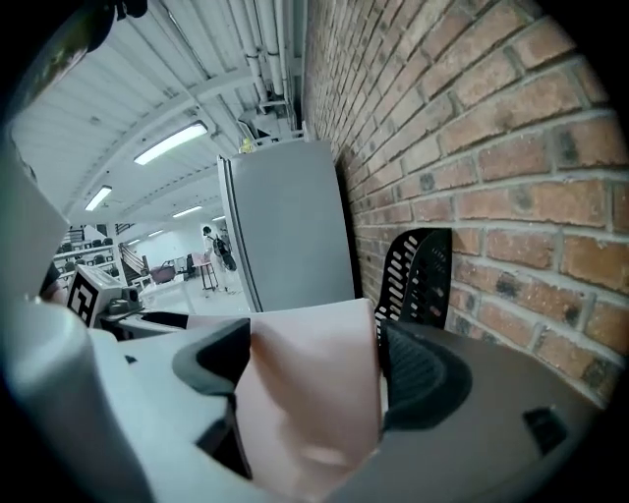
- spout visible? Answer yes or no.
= no
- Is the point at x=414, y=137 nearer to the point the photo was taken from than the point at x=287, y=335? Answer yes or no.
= no
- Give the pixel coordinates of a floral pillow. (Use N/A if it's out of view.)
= N/A
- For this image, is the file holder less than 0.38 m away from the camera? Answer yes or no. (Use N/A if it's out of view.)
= yes
